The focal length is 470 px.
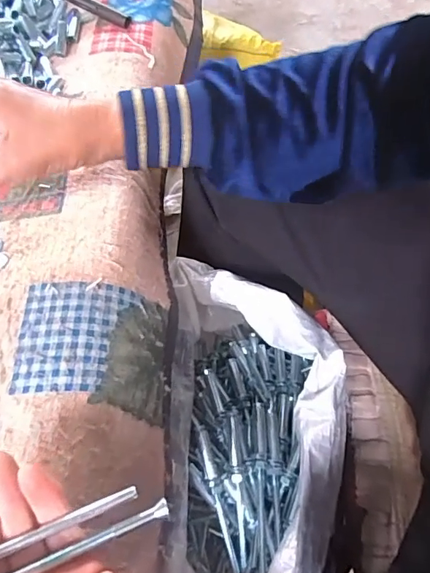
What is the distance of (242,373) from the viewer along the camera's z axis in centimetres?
53.9

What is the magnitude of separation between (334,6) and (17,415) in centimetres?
175.3

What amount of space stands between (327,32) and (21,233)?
1456 millimetres

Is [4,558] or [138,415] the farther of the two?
[138,415]

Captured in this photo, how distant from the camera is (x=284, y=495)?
0.457m

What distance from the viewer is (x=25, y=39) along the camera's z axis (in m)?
0.510

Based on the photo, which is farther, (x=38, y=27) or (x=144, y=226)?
(x=38, y=27)

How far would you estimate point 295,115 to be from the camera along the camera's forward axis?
0.328 m

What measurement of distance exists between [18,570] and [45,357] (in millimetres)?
131

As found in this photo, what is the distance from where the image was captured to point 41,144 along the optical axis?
303 millimetres

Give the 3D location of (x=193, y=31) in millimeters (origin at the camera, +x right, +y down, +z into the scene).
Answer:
(-31, -360, 626)

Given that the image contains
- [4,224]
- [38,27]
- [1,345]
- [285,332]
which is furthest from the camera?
[38,27]

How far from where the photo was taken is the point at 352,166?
1.164ft

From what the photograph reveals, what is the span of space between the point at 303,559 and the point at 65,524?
7.38 inches

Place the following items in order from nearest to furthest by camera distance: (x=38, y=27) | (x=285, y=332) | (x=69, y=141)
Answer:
(x=69, y=141) < (x=285, y=332) < (x=38, y=27)

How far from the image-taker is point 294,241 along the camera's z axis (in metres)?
0.434

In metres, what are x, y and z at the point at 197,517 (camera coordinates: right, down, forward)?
(-0.018, 0.236, 0.507)

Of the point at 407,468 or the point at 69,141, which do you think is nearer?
the point at 69,141

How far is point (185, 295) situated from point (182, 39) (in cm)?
35.8

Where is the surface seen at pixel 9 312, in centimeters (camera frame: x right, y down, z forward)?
(-15.5, 1.8, 35.7)

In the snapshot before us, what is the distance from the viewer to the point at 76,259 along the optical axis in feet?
1.227

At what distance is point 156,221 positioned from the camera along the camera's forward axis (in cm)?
46.7

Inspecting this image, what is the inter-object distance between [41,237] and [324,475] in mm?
299
